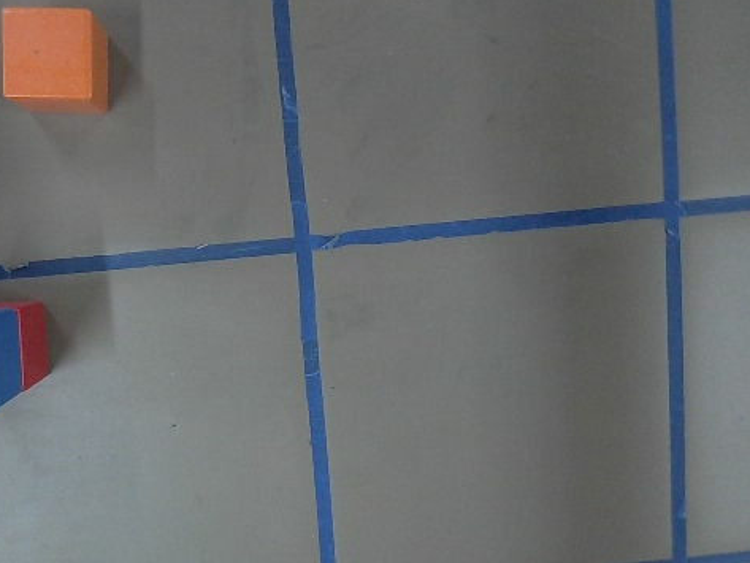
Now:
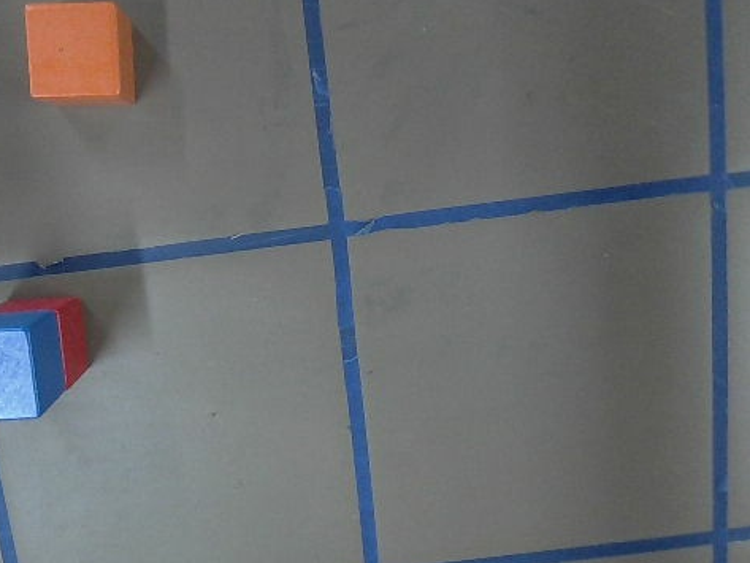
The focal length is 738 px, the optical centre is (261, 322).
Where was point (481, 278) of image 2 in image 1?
[443, 296]
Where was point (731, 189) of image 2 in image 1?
[684, 216]
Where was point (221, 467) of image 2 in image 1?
[179, 480]
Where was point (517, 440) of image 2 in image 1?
[478, 460]
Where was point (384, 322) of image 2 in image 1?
[347, 337]
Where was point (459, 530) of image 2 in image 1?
[419, 552]
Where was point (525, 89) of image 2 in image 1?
[487, 114]
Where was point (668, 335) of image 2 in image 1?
[626, 358]
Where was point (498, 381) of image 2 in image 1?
[459, 399]
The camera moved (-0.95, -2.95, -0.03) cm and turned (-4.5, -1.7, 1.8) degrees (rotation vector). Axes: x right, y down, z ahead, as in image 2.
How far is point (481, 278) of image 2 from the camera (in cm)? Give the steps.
In image 1: (443, 296)
Lens distortion: small
Corrected for the turn = (443, 296) rotated by (4.5, 1.7, -1.8) degrees = (466, 231)
Parallax in y = 231 − 278 = -47 px
Pixels from centre = 231 − 322 = -91 px
Depth = (focal length × move down − pixels from centre × move ahead) / parallax = (738 × (-2.95) − (-91) × (-0.03)) / (-47) = (-2177.1 − 2.73) / (-47) = -2179.83 / (-47) = 46.4 cm
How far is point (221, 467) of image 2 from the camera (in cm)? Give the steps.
In image 1: (179, 480)
Lens distortion: small
Corrected for the turn = (179, 480) rotated by (4.5, 1.7, -1.8) degrees = (206, 422)
Parallax in y = 422 − 467 = -45 px
Pixels from centre = 422 − 322 = 100 px
Depth = (focal length × move down − pixels from centre × move ahead) / parallax = (738 × (-2.95) − 100 × (-0.03)) / (-45) = (-2177.1 − (-3)) / (-45) = -2174.1 / (-45) = 48.3 cm
